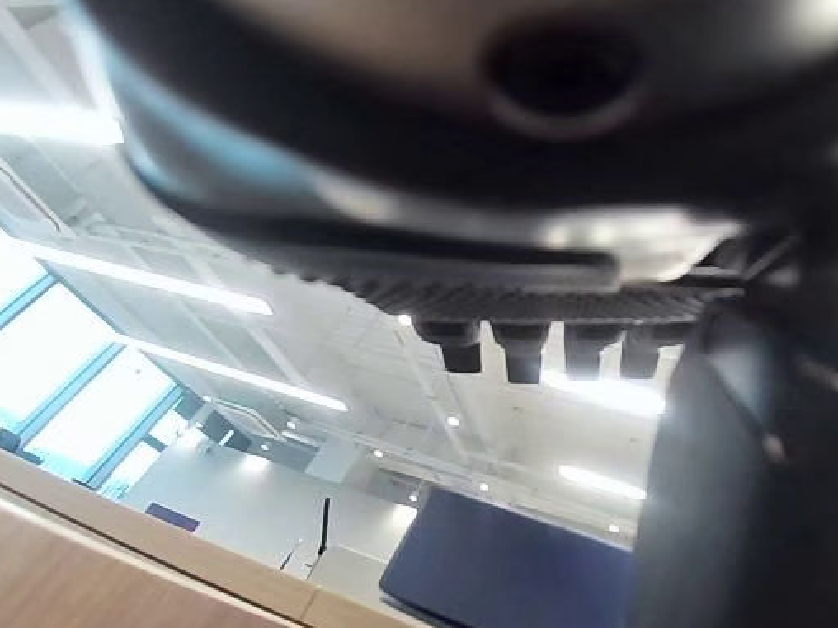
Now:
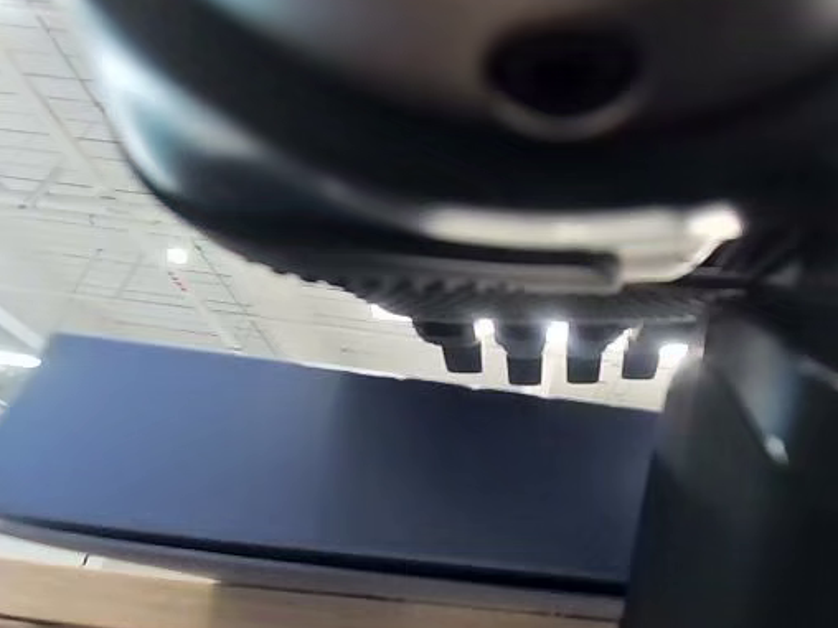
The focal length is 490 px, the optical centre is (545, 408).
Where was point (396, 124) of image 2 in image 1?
on the gripper
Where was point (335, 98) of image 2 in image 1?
on the gripper
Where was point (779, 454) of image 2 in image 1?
on the gripper
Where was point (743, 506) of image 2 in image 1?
on the gripper
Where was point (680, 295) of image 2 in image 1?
on the gripper
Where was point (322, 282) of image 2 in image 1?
on the gripper
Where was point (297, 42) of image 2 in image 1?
on the gripper
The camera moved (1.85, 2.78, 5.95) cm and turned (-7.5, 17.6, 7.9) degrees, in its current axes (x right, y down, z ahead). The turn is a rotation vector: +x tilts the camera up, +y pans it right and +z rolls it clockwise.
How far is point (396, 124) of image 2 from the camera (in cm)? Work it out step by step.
Same point in image 1: it moves with the camera, so can't triangulate
Estimated depth ≈ 4.4 cm
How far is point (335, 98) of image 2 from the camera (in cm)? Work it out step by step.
Same point in image 1: it moves with the camera, so can't triangulate
Estimated depth ≈ 4.3 cm
